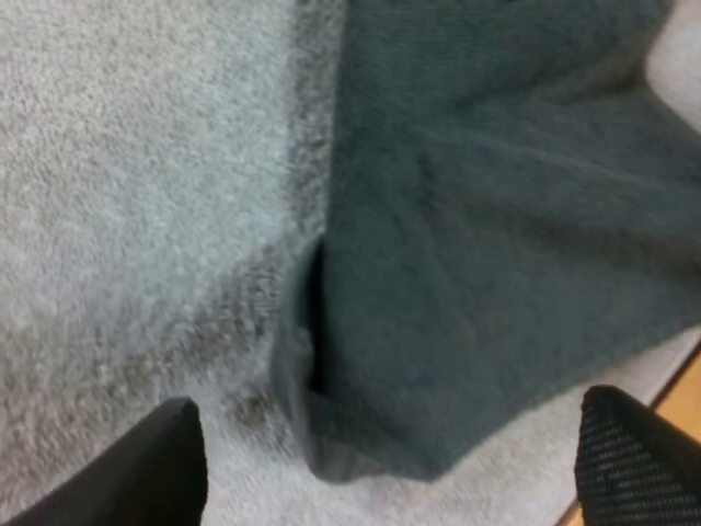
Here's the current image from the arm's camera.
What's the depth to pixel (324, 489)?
about 25.4 centimetres
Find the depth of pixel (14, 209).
about 20.5 centimetres
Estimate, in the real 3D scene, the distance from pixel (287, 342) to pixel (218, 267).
about 3.7 centimetres
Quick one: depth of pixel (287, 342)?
about 24.3 centimetres
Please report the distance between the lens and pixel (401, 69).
about 24.7 centimetres
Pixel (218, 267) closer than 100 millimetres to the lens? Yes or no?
no
